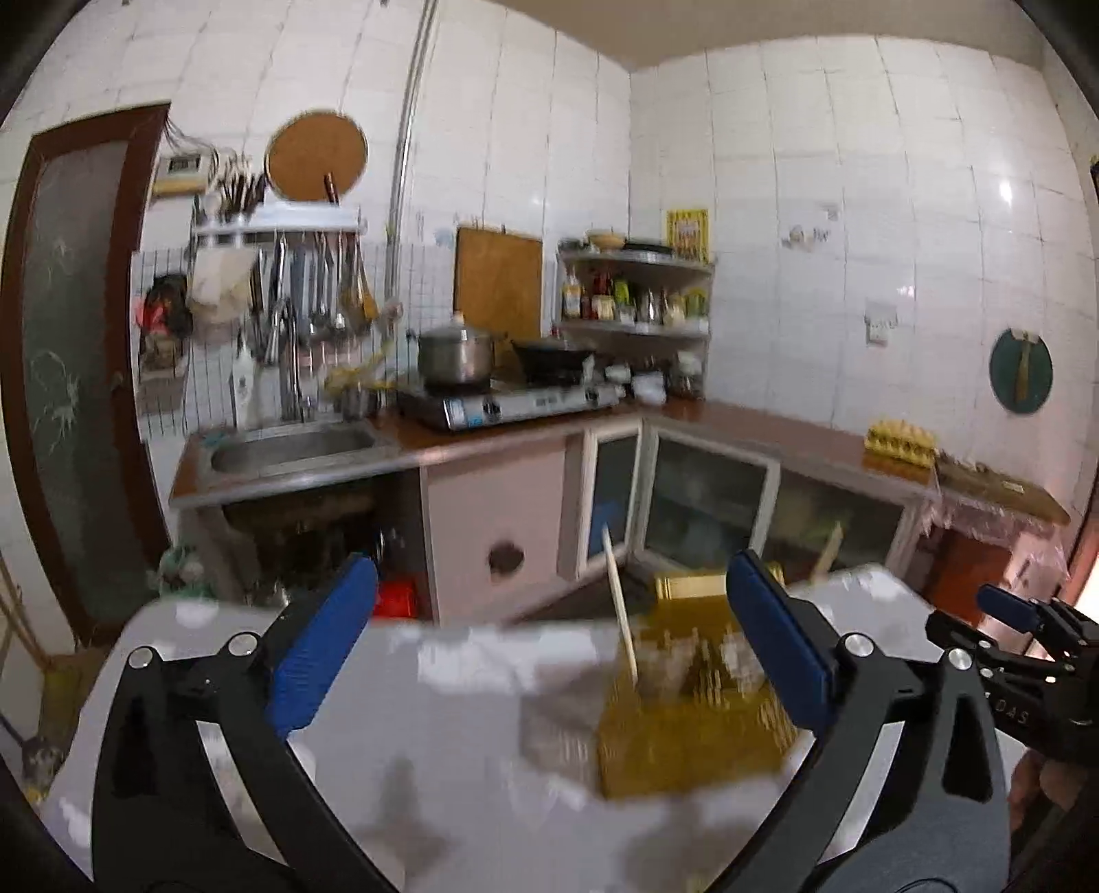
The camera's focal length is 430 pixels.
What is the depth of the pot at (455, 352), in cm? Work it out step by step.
Actual size ≈ 22.6 cm
Opposite edges: (418, 351), (492, 347)
Size in pixels = √((492 - 418)² + (351 - 347)²) = 74 px
Depth = focal length × actual size / size in pixels = 430 × 22.6 / 74 = 131.3 cm
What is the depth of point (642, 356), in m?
2.130
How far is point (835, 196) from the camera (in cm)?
129.3
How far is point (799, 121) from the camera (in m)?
1.282
